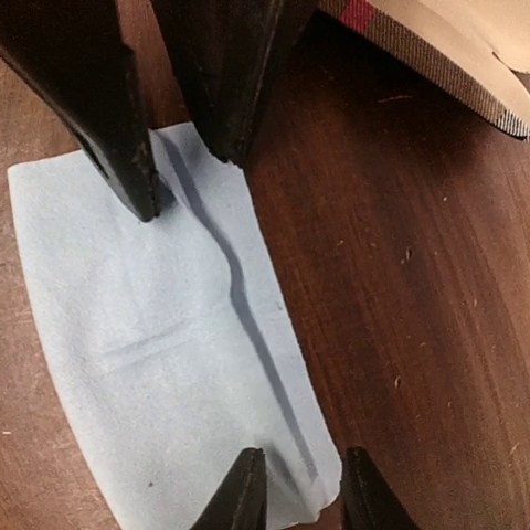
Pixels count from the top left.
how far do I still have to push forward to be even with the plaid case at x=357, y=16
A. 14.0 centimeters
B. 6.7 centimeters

B

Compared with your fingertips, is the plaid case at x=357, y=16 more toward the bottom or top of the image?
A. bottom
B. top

B

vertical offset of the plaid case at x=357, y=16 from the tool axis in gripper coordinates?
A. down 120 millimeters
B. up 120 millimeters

B

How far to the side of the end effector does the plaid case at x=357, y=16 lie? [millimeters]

Right 18 millimeters.

